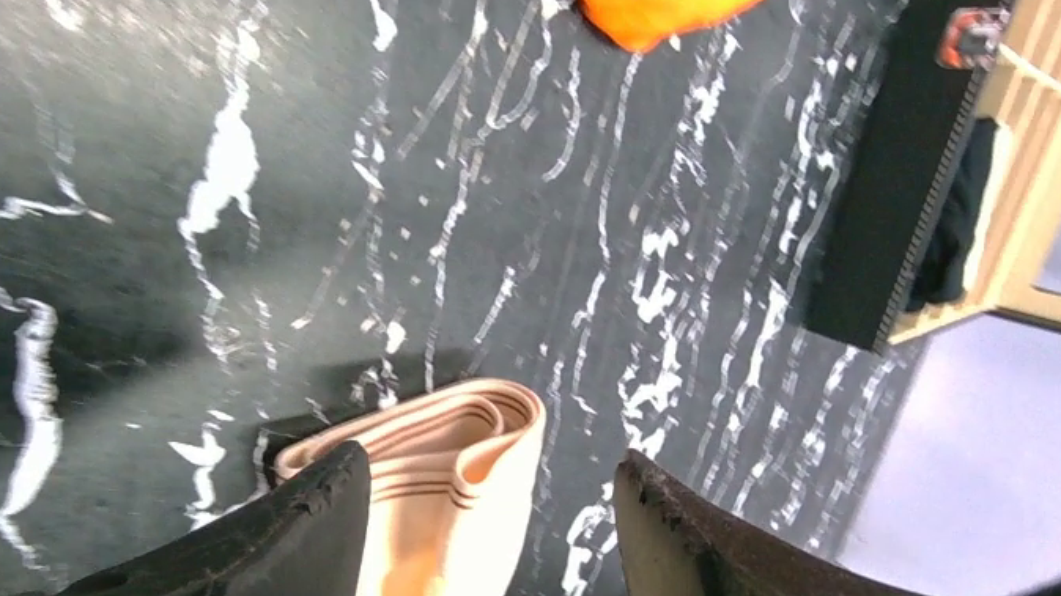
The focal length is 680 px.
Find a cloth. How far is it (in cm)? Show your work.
Location: (935, 288)
Edges: (933, 303), (996, 124)
Apparent span = sqrt((996 - 933)^2 + (303 - 124)^2) = 190 px
True span: about 10.4 cm
Distance from the camera = focal length * true span / apparent span = 680 * 10.4 / 190 = 37.2 cm
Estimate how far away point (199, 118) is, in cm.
14.3
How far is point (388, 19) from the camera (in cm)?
16.4
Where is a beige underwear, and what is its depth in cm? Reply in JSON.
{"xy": [454, 444], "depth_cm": 21.4}
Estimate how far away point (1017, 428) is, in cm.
67.4
